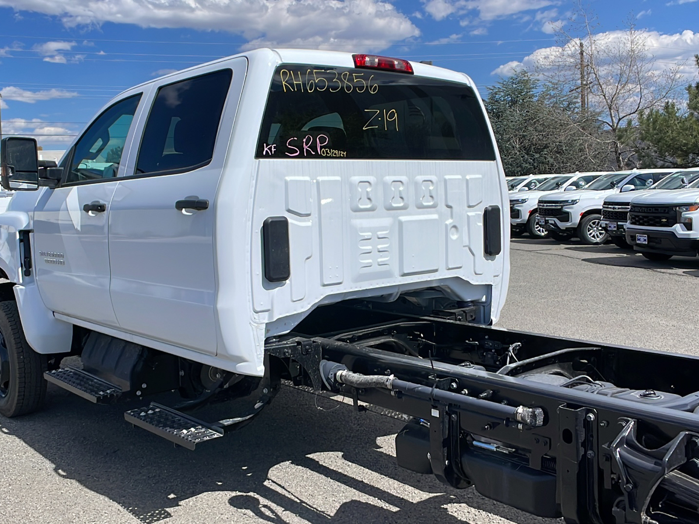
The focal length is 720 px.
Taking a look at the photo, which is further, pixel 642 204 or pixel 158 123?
pixel 642 204

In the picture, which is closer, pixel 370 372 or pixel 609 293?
pixel 370 372

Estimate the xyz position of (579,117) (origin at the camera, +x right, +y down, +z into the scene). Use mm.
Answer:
(11642, -7293, 36979)

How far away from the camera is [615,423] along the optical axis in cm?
263

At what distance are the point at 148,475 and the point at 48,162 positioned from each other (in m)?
2.57

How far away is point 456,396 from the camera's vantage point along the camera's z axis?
10.1 feet

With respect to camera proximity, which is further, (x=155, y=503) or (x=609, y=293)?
(x=609, y=293)

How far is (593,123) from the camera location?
36748 mm

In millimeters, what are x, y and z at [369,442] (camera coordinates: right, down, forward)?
(133, 1236, 4952)

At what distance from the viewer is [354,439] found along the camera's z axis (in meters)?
5.02

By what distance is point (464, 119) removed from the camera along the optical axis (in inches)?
181

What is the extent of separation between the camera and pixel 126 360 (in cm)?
458

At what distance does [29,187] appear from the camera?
5037 millimetres

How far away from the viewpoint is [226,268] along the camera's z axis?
11.3 feet

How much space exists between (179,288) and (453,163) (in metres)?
1.81

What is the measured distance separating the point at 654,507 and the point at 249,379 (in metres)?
2.36

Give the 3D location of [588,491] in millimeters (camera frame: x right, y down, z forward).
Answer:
(882, 851, 2707)

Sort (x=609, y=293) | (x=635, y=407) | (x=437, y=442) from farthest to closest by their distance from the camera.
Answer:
1. (x=609, y=293)
2. (x=437, y=442)
3. (x=635, y=407)

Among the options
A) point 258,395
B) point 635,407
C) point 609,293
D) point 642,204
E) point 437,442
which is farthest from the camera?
point 642,204

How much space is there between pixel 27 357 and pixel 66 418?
1.96ft

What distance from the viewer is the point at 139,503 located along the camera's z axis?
4.07m

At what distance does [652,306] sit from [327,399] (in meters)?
6.08

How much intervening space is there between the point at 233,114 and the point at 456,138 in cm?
153
